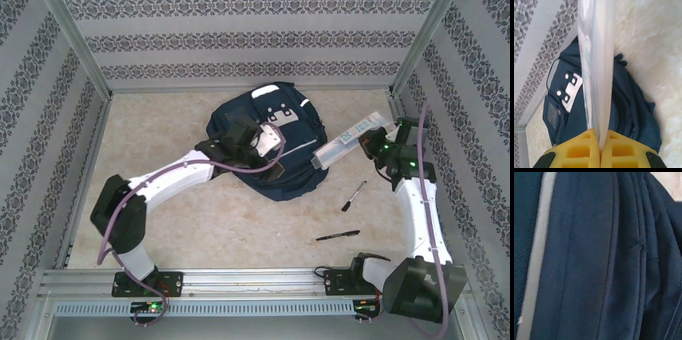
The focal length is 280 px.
How far away from the viewer does the surface at (668, 253) sit? Answer: Depth: 8.3 inches.
depth of the surface at (604, 286) Answer: Estimated at 8.0 inches.
What's the depth of the surface at (573, 291) in this frame? Answer: It's 7.9 inches away.
Depth to the surface at (553, 280), please. Answer: Close to 7.8 inches.
Looking at this photo, what's the depth of the surface at (588, 290)? Answer: Around 7.9 inches.
Give me the range from the camera to the surface at (582, 289). Answer: Maybe 7.9 inches.
Please report the distance between the lens and the surface at (588, 269). Answer: It's about 8.2 inches away.
